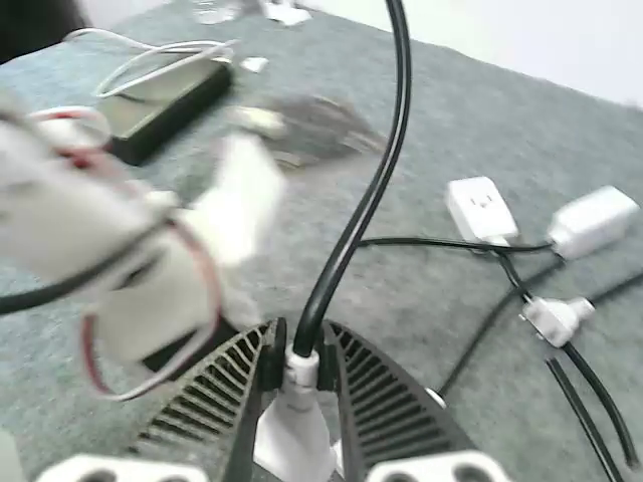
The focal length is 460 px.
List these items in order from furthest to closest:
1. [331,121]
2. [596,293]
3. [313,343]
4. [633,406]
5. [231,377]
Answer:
[331,121]
[596,293]
[633,406]
[313,343]
[231,377]

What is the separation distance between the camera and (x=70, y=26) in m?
1.06

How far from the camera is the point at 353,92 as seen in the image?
0.52 metres

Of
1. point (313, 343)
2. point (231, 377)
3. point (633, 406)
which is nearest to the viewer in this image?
point (231, 377)

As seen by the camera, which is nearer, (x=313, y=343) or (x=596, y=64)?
(x=313, y=343)

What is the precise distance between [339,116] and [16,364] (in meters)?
0.36

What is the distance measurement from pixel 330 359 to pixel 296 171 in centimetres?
31.7

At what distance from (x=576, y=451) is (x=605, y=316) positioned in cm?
9.5

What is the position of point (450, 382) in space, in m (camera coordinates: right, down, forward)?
(0.077, 0.084, 0.266)

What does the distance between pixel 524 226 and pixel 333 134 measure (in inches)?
8.04

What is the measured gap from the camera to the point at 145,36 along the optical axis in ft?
2.17

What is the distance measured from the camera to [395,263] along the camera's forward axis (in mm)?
331

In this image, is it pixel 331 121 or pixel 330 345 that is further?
pixel 331 121

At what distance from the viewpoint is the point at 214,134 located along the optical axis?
18.60 inches

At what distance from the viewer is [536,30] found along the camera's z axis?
507 millimetres

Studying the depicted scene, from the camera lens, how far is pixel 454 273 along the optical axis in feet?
1.06

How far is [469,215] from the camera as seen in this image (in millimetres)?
342

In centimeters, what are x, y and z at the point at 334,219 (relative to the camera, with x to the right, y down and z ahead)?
(1.4, -1.4, 37.1)

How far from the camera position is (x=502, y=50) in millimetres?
544

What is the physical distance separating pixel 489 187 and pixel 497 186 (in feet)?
0.10

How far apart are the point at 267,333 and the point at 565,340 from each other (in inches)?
8.74

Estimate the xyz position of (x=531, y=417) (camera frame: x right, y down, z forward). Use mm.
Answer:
(116, 97, 247)

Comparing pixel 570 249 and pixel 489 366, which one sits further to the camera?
pixel 570 249
